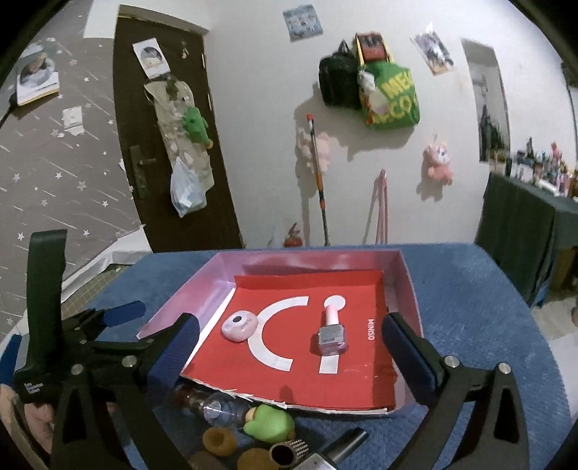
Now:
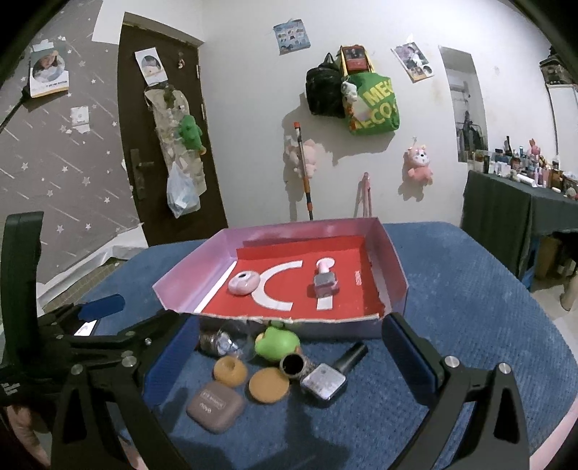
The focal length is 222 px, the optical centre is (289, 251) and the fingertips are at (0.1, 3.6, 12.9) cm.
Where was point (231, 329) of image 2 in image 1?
[221, 395]
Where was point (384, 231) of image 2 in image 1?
[405, 270]
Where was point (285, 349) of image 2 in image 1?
[276, 435]
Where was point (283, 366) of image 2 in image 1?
[273, 455]
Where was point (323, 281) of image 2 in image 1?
[329, 338]
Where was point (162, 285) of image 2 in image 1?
[156, 320]
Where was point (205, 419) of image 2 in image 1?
out of view
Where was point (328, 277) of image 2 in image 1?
[335, 334]
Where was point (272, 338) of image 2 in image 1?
[263, 422]
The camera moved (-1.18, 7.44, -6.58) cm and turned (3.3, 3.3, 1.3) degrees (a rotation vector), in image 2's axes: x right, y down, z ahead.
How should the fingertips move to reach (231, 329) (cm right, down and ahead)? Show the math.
Same point in image 1: (221, 395)
Lens distortion: too large to triangulate
Depth by eye ≈ 24.9 cm
Right of the camera ≈ -7.0 cm
Down from the camera ≈ 9.4 cm
From the fingertips = (right, down, depth) − fingertips = (-7.0, 9.4, 24.9) − (0.1, 3.6, 12.9) = (-7.1, 5.8, 12.0) cm
Between the fingers? no
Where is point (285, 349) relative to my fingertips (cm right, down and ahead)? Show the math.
Same point in image 1: (276, 435)
Lens distortion: too large to triangulate
Depth by eye ≈ 19.9 cm
Right of the camera ≈ -0.4 cm
Down from the camera ≈ 9.4 cm
From the fingertips = (right, down, depth) − fingertips = (-0.4, 9.4, 19.9) − (0.1, 3.6, 12.9) = (-0.5, 5.8, 7.0) cm
Between the fingers? no
